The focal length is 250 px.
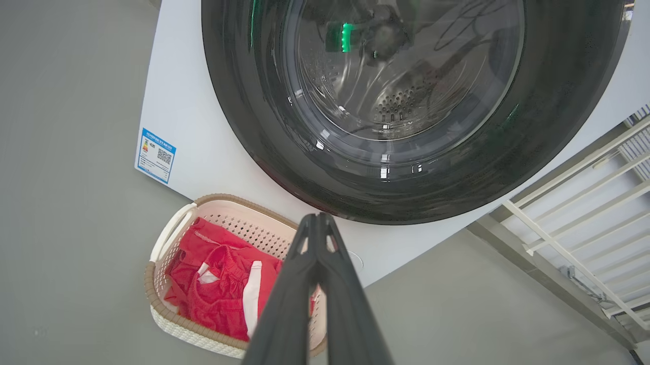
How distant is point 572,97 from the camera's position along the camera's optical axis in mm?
265

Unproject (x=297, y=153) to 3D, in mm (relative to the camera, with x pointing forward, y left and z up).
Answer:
(367, 40, 36)

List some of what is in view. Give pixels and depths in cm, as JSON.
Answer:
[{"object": "door", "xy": [407, 101], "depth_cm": 34.3}, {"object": "white railing", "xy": [584, 203], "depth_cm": 114.0}, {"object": "basket", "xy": [152, 269], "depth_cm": 29.7}]

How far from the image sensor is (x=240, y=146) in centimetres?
40.4

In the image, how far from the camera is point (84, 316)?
318mm

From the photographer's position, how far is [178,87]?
0.36m

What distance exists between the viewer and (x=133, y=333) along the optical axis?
33.7cm

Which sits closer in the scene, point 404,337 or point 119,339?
point 119,339

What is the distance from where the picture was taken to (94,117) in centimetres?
50.3

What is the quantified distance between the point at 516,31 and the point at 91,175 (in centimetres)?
68.1

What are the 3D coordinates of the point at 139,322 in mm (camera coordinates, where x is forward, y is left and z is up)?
(349, 270, -211)

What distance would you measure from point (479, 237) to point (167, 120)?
4.934 feet

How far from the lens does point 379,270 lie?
1.785 ft

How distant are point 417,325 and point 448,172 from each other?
516 millimetres

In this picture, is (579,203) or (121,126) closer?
(121,126)

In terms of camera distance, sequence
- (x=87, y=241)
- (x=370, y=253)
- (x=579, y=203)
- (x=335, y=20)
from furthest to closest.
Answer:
(x=579, y=203) → (x=370, y=253) → (x=87, y=241) → (x=335, y=20)

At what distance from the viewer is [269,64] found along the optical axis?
0.32 meters

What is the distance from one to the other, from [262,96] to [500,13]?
0.29 metres
